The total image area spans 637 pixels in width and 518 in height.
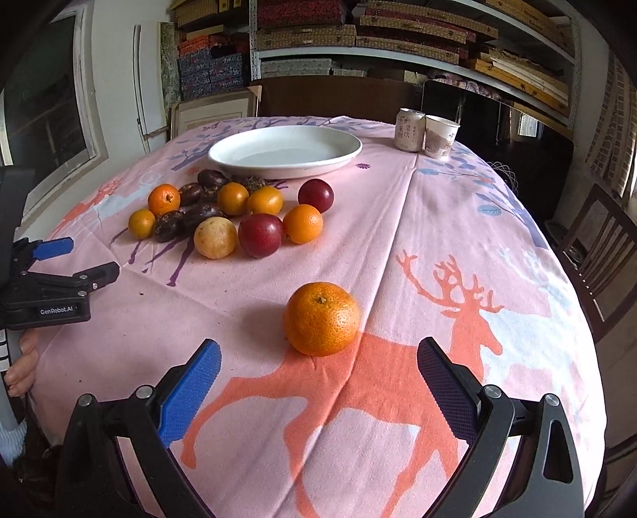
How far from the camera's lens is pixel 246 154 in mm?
401

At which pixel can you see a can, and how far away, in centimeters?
(410, 130), 41.3 centimeters

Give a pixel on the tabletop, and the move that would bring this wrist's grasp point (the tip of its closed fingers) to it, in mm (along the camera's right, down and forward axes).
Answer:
(398,223), offset (85, -89, 126)

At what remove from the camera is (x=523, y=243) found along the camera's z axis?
224 mm

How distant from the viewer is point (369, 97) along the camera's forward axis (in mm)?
1001

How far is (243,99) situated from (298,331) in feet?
4.667

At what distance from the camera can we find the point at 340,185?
12.60 inches

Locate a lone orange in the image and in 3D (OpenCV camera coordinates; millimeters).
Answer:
[321, 324], at (1, 28, 129)

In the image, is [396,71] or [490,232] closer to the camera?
[490,232]

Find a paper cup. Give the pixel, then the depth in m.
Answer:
[440, 136], 0.385 m

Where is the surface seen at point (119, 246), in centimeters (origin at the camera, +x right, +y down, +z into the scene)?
(-25.7, -3.3, 23.5)

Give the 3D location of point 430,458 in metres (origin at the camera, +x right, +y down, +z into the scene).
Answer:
(0.062, 0.104, 0.097)

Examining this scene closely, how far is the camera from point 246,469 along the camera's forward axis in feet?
0.310

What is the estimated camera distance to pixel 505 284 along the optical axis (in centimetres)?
18.8

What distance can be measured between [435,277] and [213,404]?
19.6 centimetres

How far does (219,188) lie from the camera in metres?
0.277

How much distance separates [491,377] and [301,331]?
0.137 metres

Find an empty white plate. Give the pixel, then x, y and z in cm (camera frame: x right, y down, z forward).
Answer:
(285, 152), at (-6.4, -21.8, 40.7)

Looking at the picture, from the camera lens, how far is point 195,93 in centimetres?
116.3

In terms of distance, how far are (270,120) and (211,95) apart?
0.937 meters

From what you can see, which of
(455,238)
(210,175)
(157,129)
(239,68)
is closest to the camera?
(455,238)

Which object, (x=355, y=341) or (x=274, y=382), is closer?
(x=274, y=382)
